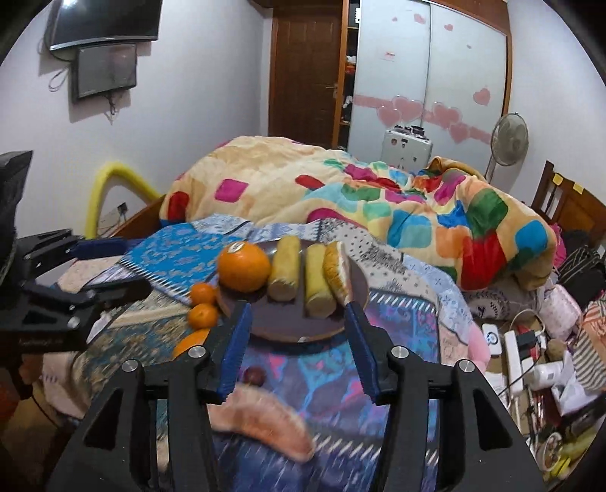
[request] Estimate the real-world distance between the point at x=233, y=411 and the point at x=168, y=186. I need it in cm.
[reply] Approximately 167 cm
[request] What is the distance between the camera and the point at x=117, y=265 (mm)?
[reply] Approximately 324 mm
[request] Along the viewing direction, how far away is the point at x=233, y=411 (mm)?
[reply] Approximately 148 mm
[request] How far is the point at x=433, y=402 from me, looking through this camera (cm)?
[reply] Approximately 17 cm
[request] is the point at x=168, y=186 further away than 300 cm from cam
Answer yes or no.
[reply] No
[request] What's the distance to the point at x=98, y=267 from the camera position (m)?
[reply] Approximately 0.42 m
